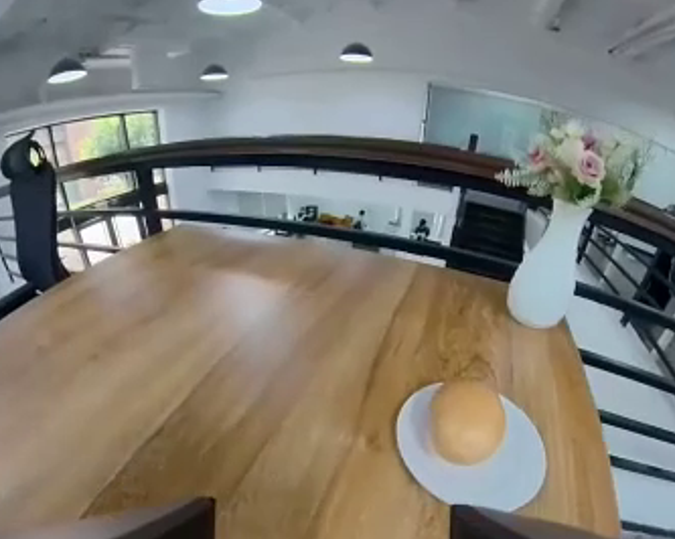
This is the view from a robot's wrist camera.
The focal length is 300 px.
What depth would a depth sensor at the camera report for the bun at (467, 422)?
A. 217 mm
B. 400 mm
A
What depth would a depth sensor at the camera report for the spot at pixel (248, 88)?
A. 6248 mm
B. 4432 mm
A
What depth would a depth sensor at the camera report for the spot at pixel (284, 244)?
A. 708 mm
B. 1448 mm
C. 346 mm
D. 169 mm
A
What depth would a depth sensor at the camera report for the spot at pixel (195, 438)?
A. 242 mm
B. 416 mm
A
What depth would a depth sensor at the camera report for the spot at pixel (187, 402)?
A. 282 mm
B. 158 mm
A
